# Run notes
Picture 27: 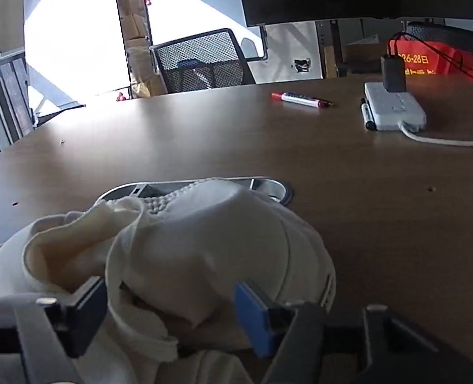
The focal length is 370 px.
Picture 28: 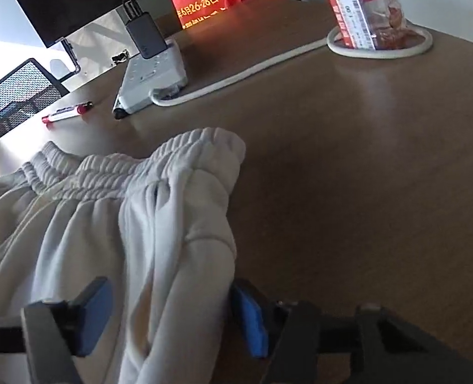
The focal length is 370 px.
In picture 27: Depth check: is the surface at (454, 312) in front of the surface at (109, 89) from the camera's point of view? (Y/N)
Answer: Y
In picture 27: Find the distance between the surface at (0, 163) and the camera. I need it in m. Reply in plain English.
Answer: That's 0.65 m.
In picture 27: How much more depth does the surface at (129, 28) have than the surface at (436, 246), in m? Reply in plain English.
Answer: Close to 1.87 m.
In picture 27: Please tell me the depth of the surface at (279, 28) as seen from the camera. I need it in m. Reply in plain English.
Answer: Looks like 1.95 m.
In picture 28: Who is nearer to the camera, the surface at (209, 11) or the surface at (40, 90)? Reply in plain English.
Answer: The surface at (209, 11) is the nearer one.
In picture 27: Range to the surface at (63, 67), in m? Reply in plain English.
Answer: The surface at (63, 67) sits about 2.02 m away.
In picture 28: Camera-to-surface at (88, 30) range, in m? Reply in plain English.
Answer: About 1.54 m from the camera.
